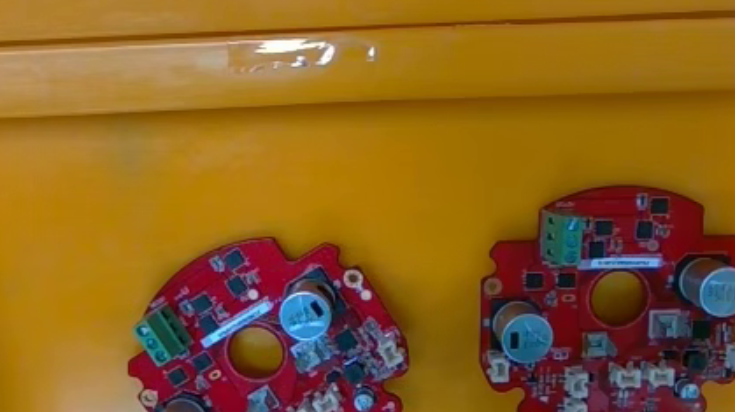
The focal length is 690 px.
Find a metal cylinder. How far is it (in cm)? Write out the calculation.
Pixel: (714, 288)
Endpoints: (705, 310), (724, 263)
Size in the image = sqrt((724 - 705)^2 + (310 - 263)^2) = 51 px
Physical size ≈ 1.6 cm
Distance = focal length * physical size / size in the image = 690 * 1.6 / 51 = 21.6 cm
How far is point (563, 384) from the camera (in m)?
0.230
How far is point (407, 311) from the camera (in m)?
0.235
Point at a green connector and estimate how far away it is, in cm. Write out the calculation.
Pixel: (162, 335)
Endpoints: (150, 315), (176, 357)
Size in the image = sqrt((176 - 150)^2 + (357 - 315)^2) = 49 px
Physical size ≈ 1.6 cm
Distance = focal length * physical size / size in the image = 690 * 1.6 / 49 = 22.5 cm
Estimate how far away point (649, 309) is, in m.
0.228
